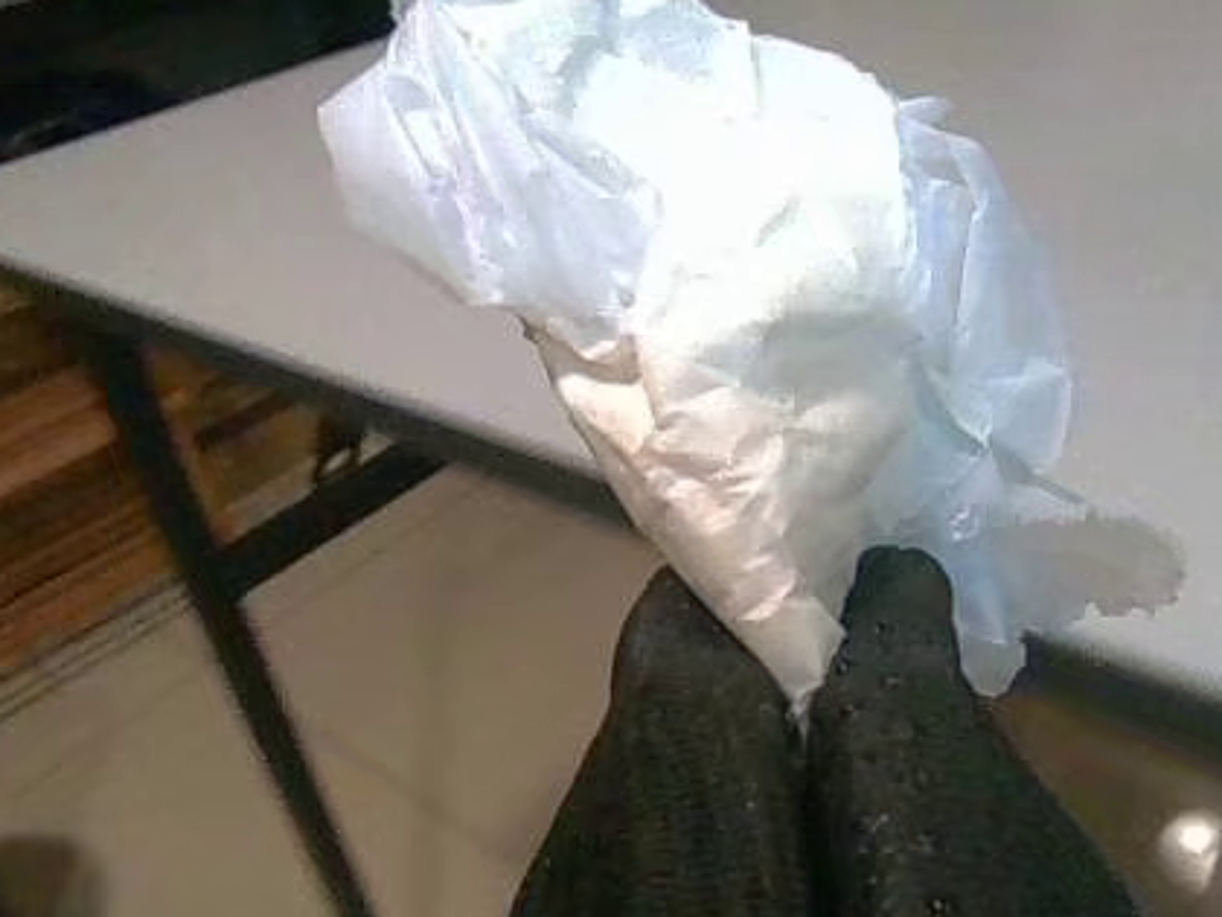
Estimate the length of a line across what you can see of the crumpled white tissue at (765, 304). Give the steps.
Real size ≈ 3.9 cm
Endpoints: (597, 458), (955, 133)
Size in pixels = √((955 − 597)² + (458 − 133)²) = 484 px
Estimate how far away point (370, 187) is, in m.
0.089
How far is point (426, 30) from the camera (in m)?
0.086
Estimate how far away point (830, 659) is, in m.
0.081
